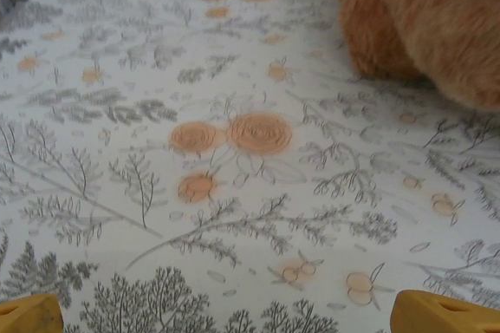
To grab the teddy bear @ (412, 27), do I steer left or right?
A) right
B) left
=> A)
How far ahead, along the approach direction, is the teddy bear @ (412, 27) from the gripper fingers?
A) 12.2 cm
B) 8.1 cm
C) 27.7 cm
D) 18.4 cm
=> A)
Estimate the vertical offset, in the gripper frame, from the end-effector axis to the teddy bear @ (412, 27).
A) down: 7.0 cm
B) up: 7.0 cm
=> B)
